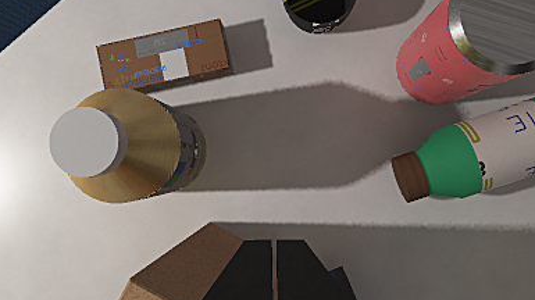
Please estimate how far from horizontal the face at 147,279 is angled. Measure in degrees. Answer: 89
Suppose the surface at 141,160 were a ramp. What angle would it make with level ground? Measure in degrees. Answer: 61
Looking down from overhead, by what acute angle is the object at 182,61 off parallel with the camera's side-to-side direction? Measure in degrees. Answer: 12
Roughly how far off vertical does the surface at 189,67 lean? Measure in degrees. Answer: 89
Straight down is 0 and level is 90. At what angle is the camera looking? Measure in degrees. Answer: 3
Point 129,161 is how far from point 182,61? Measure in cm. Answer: 12
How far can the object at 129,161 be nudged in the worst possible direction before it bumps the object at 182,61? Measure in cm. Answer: 1
